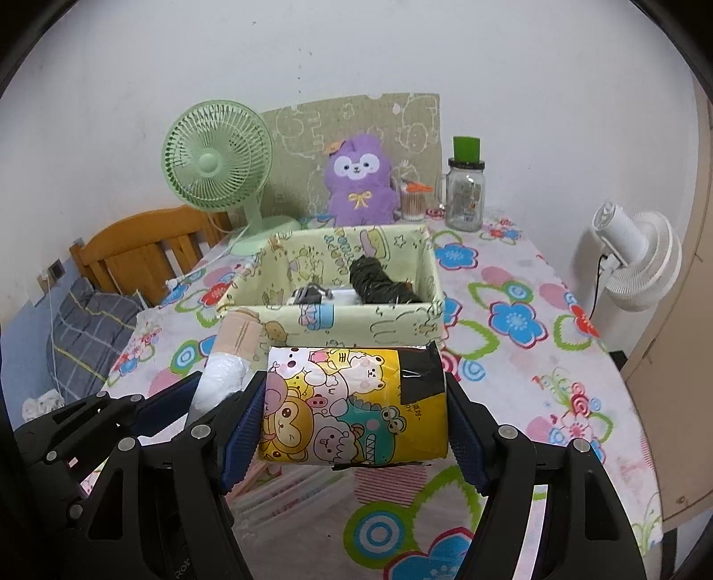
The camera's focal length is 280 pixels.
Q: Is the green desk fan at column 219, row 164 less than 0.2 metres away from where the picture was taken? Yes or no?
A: No
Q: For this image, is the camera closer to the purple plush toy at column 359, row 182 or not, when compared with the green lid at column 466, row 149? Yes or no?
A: No
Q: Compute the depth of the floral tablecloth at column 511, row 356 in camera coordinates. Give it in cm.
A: 26.1
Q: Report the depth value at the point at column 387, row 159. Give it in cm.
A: 51.0
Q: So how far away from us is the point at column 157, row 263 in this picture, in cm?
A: 76.0
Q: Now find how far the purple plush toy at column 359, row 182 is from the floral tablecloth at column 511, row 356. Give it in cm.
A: 40.6
